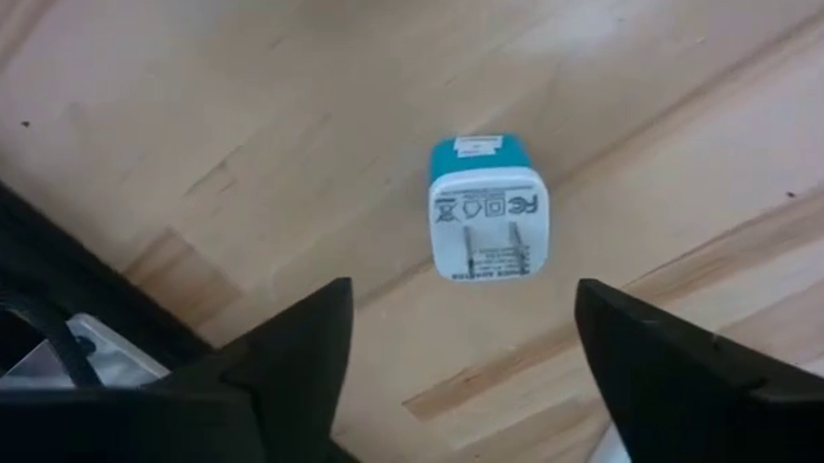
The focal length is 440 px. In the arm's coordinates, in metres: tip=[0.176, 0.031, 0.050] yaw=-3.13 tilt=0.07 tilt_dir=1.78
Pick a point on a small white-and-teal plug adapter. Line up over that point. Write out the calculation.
Small white-and-teal plug adapter: at (487, 226)
Spot straight below the gripper: (452, 210)
Offset right in the picture ~ 0.014 m
Offset up in the picture ~ -0.006 m
Picture right, in the arm's axes = (cos(yaw), sin(yaw)) = (cos(-3.13), sin(-3.13)) = (-1.000, -0.012)
Picture up, in the arm's axes = (-sin(yaw), cos(yaw)) = (0.012, -1.000)
Move = offset right * picture right + offset up * picture up = 0.014 * (-1.000, -0.012) + (-0.006) * (0.012, -1.000) = (-0.014, 0.006) m
Goal = tip + move = (0.176, 0.031) + (-0.014, 0.006) = (0.162, 0.037) m
Distance to move = sqrt((-0.014)**2 + 0.006**2) = 0.015 m
Lined up to begin with (within 0.02 m)? 0.015 < 0.02, so yes
